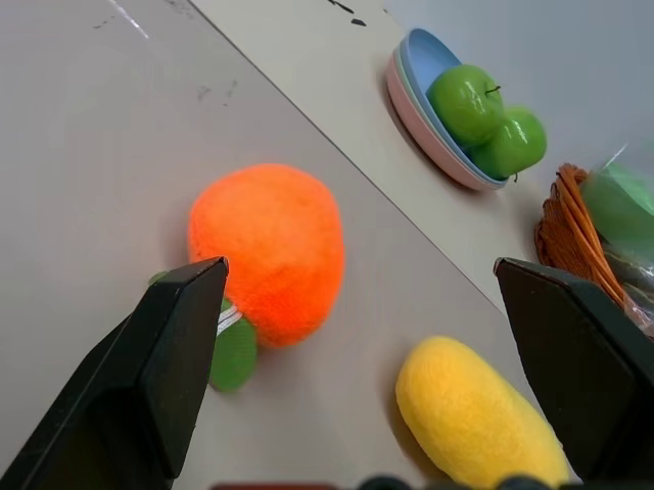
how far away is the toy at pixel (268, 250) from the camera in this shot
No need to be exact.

Approximately 6 in.

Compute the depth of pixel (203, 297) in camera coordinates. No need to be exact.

Approximately 3 in.

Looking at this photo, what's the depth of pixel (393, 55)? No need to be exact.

Approximately 15 in.

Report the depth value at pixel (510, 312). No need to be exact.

Approximately 4 in.

